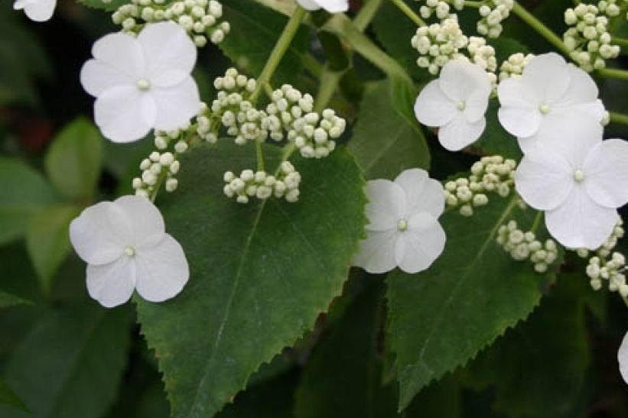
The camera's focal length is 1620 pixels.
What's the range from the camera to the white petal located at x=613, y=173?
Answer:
0.350 m from the camera.
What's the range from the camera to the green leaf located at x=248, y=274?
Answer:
0.361 m from the camera.
